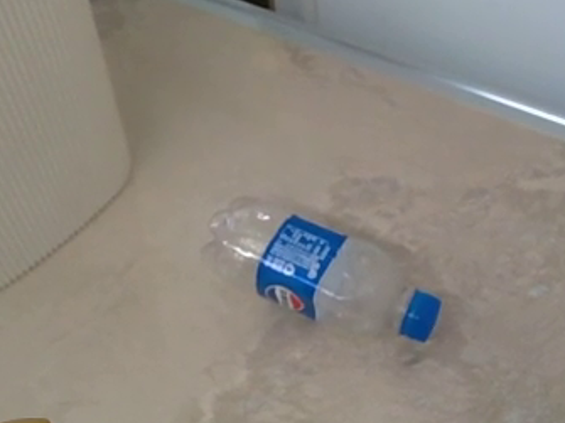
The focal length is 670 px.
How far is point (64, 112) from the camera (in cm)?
45.1
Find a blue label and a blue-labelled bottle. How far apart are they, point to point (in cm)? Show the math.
Blue label: pixel (302, 250), depth ≈ 42.2 cm
Blue-labelled bottle: pixel (336, 278), depth ≈ 41.6 cm
Gap in the image plane ≈ 2.8 cm
Depth gap = 42.2 - 41.6 = 0.6 cm
Distance = √(gap in the image plane² + depth gap²) = √(2.8² + 0.6²) = 2.9 cm
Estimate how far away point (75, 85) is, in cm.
45.1
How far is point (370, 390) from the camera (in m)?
0.414
